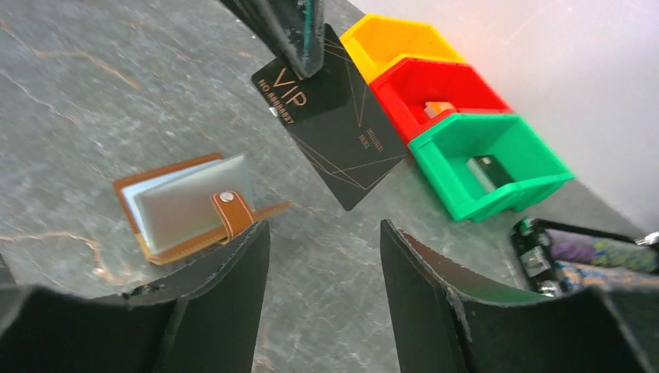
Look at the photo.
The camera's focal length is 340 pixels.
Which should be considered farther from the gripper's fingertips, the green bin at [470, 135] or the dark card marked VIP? The green bin.
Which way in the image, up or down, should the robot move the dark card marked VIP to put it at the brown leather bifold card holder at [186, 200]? Down.
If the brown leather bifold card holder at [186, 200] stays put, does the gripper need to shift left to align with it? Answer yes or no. Yes.
